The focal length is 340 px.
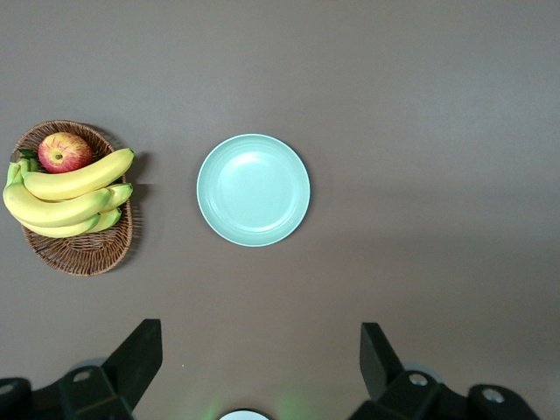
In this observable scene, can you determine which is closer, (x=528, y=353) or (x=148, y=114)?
(x=148, y=114)

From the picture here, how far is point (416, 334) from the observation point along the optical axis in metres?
0.667

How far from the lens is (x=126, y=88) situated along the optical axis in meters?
0.586

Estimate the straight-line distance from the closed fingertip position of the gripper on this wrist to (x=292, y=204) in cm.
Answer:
45.5

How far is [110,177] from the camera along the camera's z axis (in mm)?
547

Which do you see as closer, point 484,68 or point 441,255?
point 484,68

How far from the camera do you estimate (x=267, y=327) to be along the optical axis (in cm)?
67.1

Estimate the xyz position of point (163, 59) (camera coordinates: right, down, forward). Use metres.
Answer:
(-0.204, -0.264, 0.575)

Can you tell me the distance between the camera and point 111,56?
57.6 cm

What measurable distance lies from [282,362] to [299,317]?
10.7 centimetres

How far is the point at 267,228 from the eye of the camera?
2.037 feet

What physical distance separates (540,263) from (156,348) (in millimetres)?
728

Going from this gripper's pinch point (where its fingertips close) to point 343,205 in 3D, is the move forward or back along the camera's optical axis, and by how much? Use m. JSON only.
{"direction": "forward", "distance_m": 0.455}

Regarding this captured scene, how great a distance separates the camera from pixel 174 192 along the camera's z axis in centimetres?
62.1

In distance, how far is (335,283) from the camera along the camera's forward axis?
649 mm

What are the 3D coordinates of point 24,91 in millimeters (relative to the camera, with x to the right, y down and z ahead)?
(-452, -215, 590)

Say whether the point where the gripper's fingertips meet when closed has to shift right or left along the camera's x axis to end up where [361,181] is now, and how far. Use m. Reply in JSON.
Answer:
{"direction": "right", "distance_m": 0.152}

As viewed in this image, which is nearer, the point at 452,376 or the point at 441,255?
the point at 441,255

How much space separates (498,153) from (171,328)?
2.288 ft

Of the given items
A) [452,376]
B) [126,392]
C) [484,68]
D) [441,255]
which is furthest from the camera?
[452,376]

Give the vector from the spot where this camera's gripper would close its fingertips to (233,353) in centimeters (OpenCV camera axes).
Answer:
(-9.0, 22.0, 52.0)

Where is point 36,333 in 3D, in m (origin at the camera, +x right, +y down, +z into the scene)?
(-0.503, 0.245, 0.686)

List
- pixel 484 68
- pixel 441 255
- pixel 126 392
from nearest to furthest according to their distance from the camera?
pixel 126 392 < pixel 484 68 < pixel 441 255

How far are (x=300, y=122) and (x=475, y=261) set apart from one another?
41.7 cm

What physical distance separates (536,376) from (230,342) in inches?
24.44

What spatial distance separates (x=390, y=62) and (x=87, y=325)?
2.497ft

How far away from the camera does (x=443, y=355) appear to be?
674mm
